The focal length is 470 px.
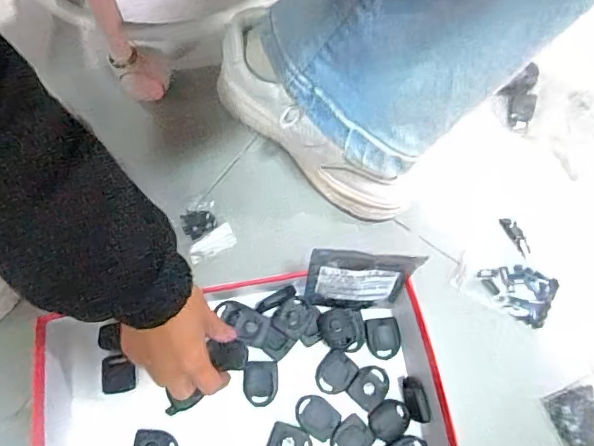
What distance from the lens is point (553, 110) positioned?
529 mm

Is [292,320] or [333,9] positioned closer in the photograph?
[333,9]

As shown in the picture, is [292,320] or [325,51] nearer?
[325,51]

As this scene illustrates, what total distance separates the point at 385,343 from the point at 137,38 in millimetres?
401

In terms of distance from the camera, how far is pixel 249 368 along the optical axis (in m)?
0.43

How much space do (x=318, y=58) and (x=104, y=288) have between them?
231 millimetres

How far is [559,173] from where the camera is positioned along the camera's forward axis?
1.692ft

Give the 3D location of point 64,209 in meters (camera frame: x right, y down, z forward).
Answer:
(-0.140, -0.008, 0.282)

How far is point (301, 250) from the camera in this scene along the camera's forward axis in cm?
47.6

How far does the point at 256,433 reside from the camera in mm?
445

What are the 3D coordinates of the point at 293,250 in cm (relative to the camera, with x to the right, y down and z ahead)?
(-0.4, 2.8, 47.7)

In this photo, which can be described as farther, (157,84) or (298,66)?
(157,84)

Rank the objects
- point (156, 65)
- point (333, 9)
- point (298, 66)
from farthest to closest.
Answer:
point (156, 65), point (298, 66), point (333, 9)

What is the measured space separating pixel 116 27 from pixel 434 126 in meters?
0.31

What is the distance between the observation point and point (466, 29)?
304 millimetres

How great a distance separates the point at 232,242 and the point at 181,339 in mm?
143

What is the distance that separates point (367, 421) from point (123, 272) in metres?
0.26

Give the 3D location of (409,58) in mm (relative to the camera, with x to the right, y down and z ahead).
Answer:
(80, -117, 333)

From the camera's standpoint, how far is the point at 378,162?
0.40m

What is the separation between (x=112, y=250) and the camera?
302mm

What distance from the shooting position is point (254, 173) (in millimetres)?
505

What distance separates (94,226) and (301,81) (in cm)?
20.1

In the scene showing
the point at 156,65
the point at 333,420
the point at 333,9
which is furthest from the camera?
the point at 156,65
